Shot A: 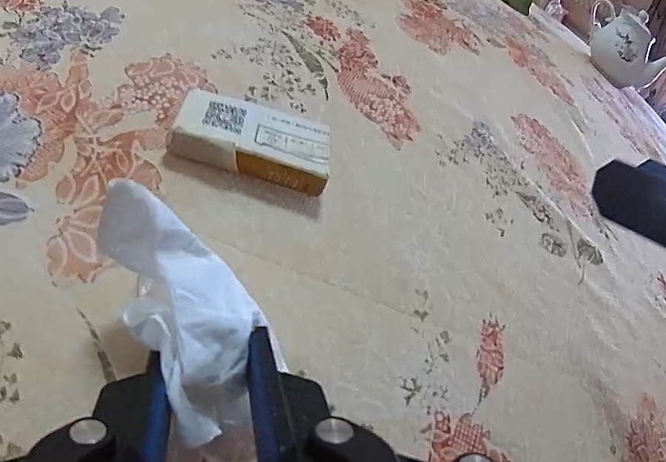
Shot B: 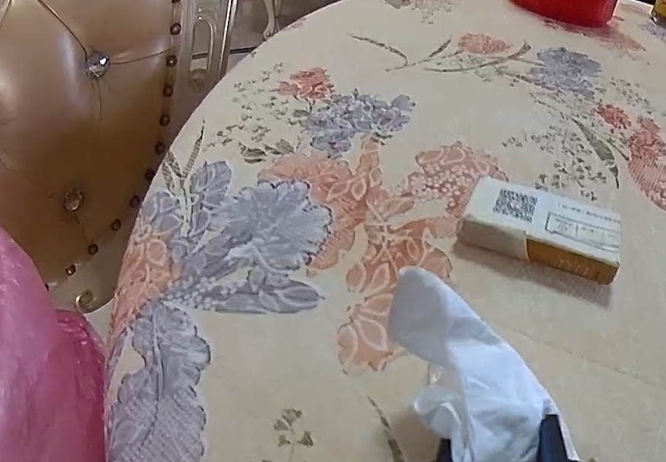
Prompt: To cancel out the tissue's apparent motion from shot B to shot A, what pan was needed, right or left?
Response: left

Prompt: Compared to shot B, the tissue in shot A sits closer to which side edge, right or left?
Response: left

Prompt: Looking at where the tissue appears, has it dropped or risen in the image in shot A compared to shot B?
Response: risen

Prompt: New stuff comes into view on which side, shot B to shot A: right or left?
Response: right

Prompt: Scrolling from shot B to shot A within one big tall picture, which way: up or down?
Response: down

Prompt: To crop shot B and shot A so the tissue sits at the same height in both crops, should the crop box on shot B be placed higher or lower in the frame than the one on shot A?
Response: lower

